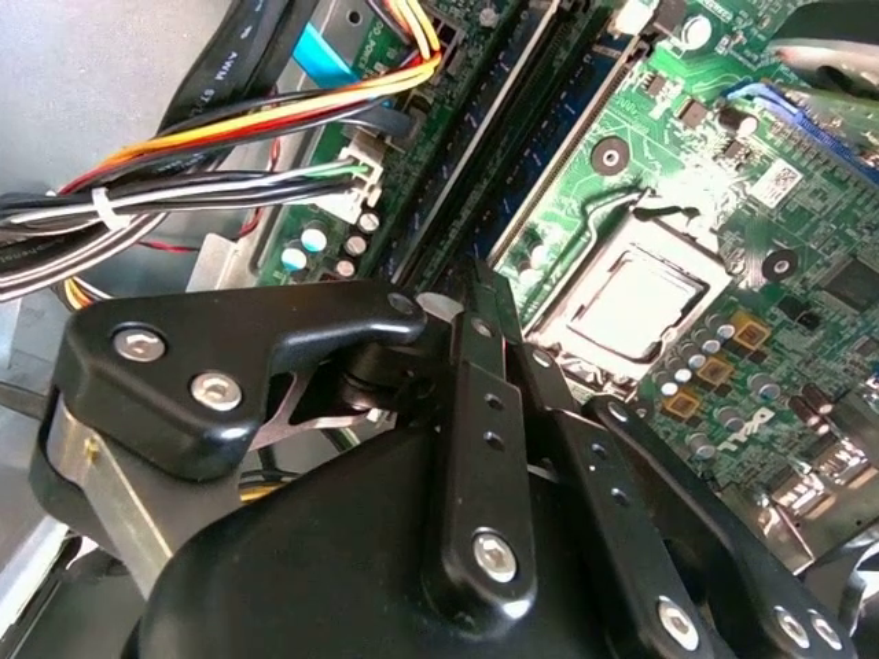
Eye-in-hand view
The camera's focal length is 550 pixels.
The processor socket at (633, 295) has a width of 5 cm.
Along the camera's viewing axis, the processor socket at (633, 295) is 19 cm out.
